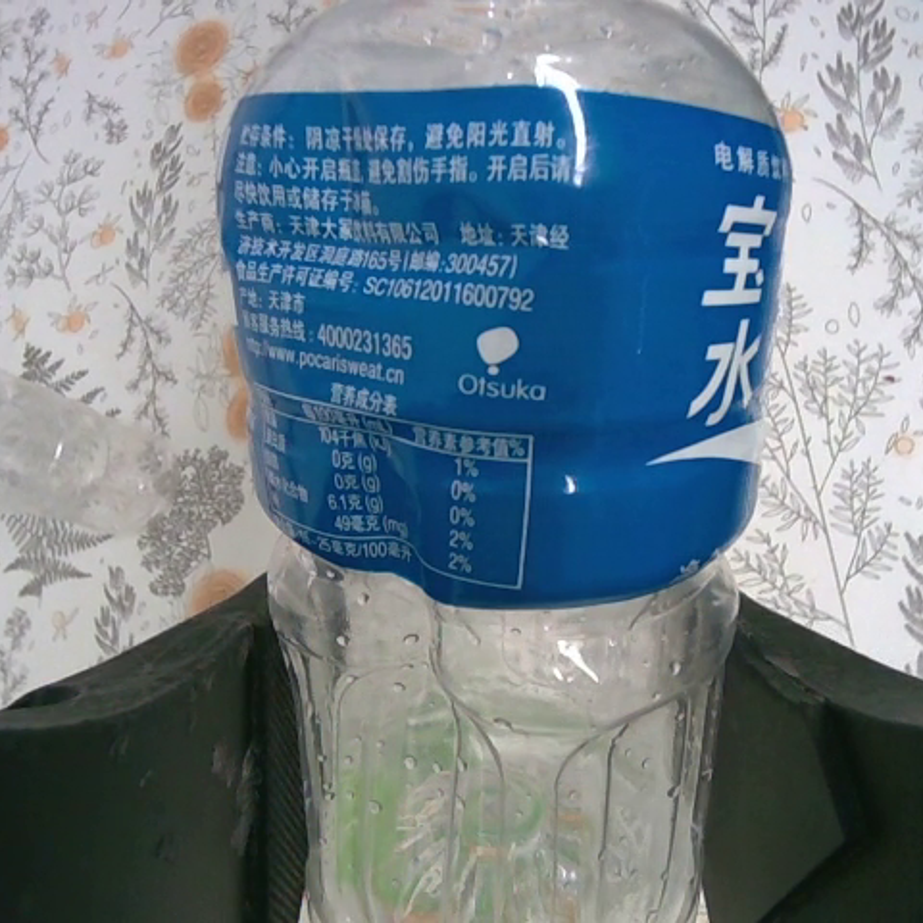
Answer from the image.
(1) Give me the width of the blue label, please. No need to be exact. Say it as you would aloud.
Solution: Two inches.
